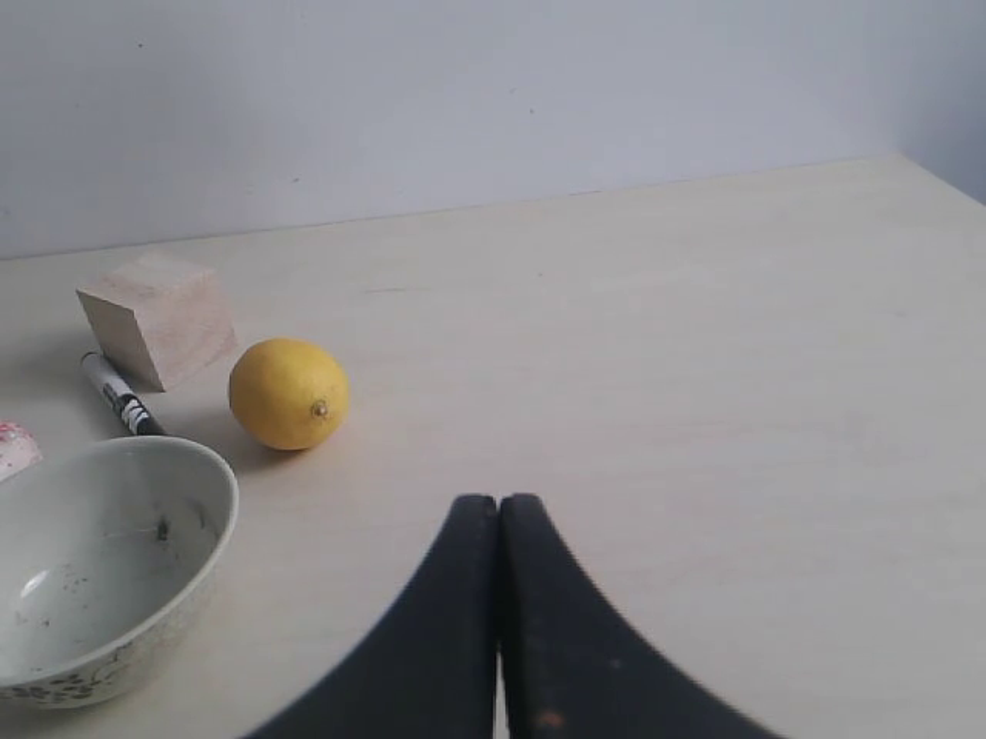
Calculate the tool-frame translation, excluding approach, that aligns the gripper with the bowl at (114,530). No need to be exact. You'd move 18cm to the left and 14cm down.
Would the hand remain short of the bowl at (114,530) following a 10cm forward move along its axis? Yes
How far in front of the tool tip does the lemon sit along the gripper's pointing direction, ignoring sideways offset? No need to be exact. The lemon: 26cm.
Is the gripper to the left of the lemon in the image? No
